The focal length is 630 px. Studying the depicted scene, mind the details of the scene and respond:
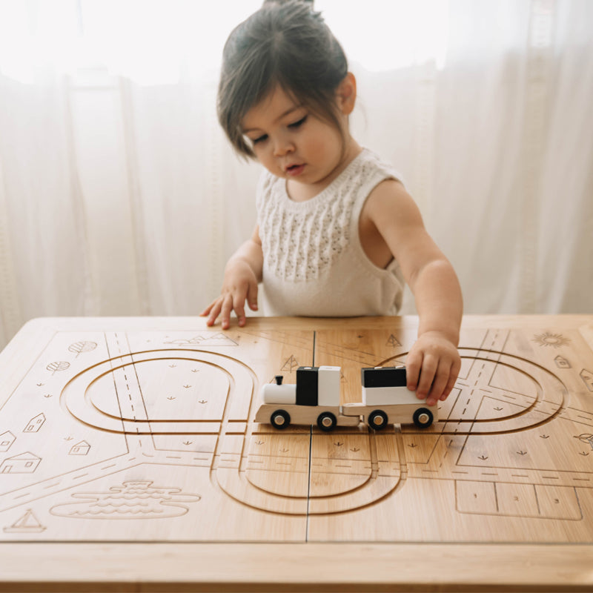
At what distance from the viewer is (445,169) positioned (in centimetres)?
162

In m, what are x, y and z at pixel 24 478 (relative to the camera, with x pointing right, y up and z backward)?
(-0.26, -0.17, -0.59)

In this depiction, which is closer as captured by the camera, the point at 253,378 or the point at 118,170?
the point at 253,378

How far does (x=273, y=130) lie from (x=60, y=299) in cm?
105

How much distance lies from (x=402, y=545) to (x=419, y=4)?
1.34 metres

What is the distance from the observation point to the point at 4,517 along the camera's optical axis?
545mm

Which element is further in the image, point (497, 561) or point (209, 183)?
point (209, 183)

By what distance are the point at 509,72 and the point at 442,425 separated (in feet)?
3.85

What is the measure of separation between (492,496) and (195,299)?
1.29 metres

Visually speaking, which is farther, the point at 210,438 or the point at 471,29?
the point at 471,29

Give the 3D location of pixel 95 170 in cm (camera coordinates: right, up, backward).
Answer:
(-52, 33, -165)

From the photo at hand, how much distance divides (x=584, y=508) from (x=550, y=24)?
4.37ft

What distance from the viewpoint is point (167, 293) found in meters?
1.73

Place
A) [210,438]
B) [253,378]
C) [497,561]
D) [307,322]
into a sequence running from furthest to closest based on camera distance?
[307,322]
[253,378]
[210,438]
[497,561]

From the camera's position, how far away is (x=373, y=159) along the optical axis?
1.01 metres

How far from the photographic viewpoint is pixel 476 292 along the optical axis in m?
1.72

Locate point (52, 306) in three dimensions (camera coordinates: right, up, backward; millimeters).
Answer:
(-671, -28, -1741)

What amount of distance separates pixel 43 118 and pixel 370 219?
1.01 meters

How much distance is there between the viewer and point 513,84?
1.55 meters

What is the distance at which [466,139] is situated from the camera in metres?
1.60

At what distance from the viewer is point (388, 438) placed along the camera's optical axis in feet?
2.12

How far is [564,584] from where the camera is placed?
469mm

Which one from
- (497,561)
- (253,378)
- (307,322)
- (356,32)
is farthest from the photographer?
(356,32)
